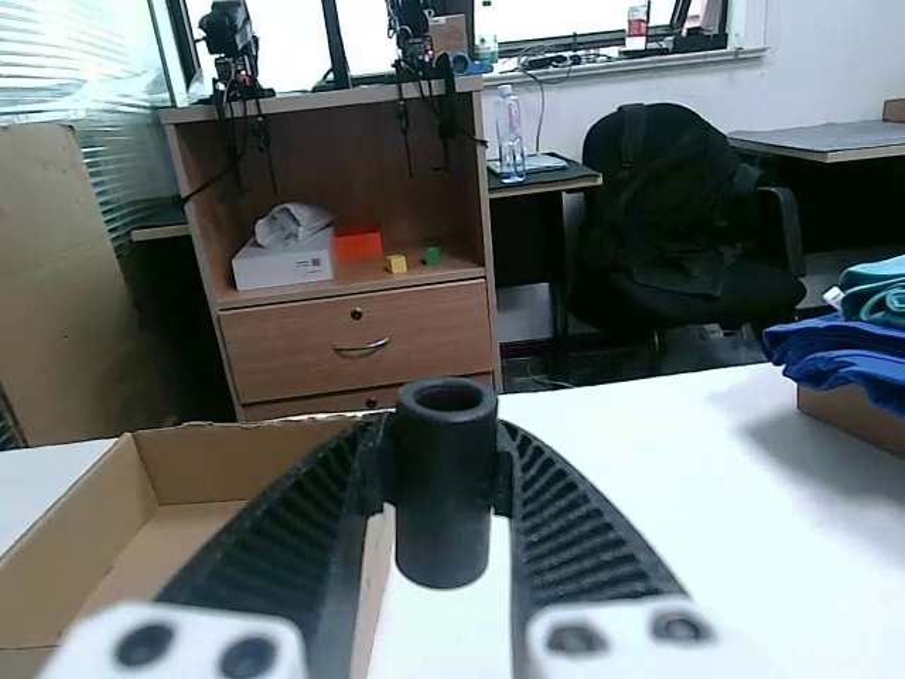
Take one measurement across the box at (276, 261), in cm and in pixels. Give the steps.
True size ≈ 15.3 cm
Edges: (234, 268), (332, 253)
Apparent size = √((332 - 234)² + (268 - 253)²) = 99 px
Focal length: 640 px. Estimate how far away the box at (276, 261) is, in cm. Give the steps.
Distance from the camera = focal length × true size / apparent size = 640 × 15.3 / 99 = 98.9 cm
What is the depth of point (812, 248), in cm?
153.5
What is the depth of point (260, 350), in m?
0.984
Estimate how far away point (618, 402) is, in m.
0.403
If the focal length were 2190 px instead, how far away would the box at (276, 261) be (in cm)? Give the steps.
Distance from the camera = focal length × true size / apparent size = 2190 × 15.3 / 99 = 338.5 cm
